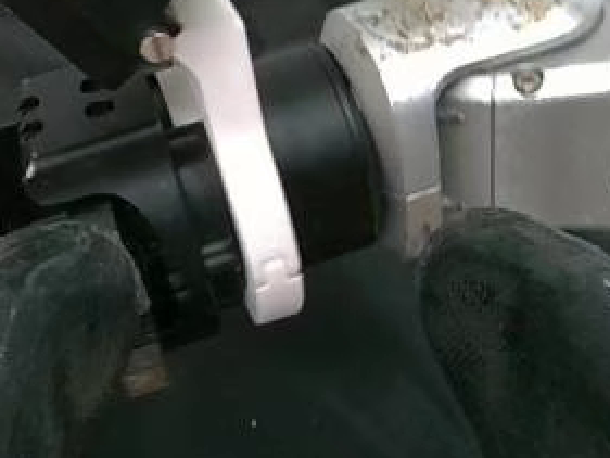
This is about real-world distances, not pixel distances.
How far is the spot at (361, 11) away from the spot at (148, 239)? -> Best guess: 65 mm.
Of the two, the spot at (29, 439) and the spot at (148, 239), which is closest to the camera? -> The spot at (29, 439) is closer.
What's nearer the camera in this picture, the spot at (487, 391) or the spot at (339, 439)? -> It looks like the spot at (487, 391) is nearer.
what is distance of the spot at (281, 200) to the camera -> Around 179 mm.
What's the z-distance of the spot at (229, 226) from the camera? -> The spot at (229, 226) sits about 179 mm away.
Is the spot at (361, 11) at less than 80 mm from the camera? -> no
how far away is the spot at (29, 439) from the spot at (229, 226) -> Somewhere around 116 mm.
